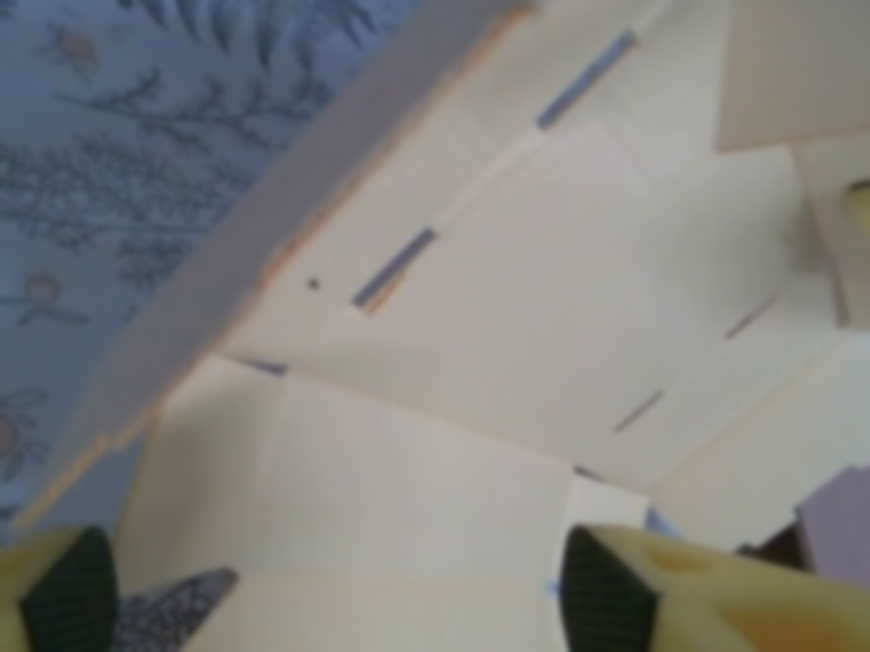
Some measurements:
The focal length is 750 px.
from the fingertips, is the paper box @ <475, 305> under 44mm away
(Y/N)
N
